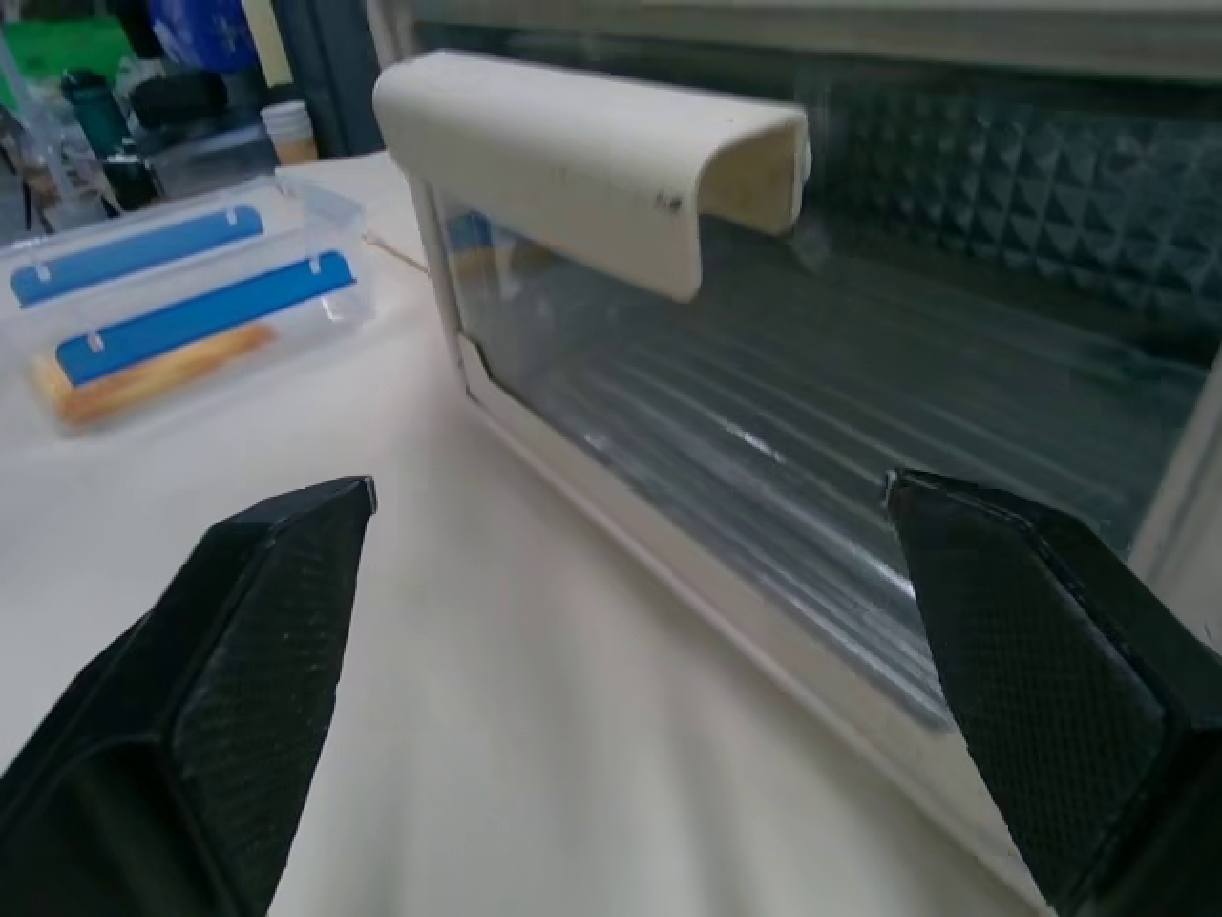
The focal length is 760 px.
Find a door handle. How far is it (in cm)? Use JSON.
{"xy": [581, 165], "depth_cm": 14.8}
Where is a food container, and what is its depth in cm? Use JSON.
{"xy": [165, 316], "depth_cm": 37.1}
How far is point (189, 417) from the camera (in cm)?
39.1
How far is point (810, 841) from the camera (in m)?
0.183
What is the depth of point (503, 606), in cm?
25.6
